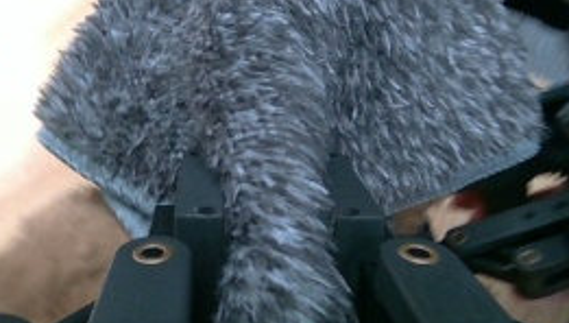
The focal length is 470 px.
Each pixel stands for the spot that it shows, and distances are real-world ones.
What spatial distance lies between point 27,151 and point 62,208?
0.166 feet

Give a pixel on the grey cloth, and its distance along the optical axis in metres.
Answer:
(291, 81), 0.100 metres

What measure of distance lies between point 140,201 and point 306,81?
2.17 inches

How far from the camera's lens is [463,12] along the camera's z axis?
13.7 cm

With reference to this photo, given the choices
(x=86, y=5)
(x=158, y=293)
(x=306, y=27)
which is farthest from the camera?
(x=86, y=5)

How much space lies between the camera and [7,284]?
22.7cm

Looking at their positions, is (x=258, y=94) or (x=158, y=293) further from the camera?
(x=258, y=94)

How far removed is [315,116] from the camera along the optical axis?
0.327 feet

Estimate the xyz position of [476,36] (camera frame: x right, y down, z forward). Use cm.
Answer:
(5.2, -3.4, 13.8)

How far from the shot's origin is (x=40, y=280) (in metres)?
0.231

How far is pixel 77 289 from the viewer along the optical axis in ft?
0.759

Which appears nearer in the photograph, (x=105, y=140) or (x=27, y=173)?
(x=105, y=140)

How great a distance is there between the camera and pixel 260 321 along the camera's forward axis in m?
0.075

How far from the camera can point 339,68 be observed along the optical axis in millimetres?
122

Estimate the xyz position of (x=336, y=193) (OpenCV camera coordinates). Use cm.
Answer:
(1.0, 0.6, 9.4)

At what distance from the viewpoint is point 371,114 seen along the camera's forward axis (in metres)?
0.131

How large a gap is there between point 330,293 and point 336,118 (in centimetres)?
5.7

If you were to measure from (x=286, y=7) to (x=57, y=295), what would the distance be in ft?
0.642
